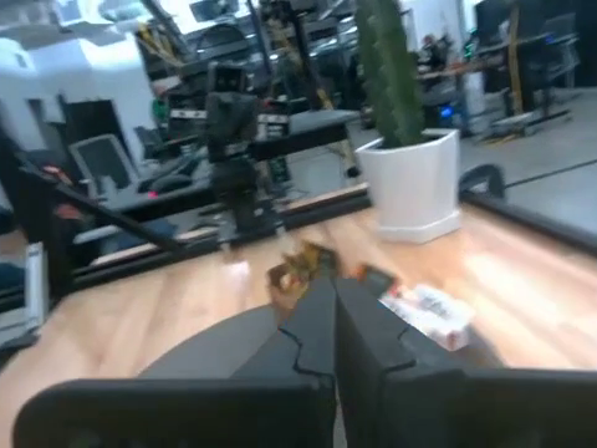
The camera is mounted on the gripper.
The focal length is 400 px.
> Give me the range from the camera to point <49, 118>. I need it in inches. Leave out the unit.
191.6
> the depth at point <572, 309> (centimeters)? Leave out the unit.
37.1
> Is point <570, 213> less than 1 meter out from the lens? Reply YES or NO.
NO
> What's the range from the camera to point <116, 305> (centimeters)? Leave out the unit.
63.2
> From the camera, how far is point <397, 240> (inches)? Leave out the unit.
23.7
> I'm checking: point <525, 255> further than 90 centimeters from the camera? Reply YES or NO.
NO
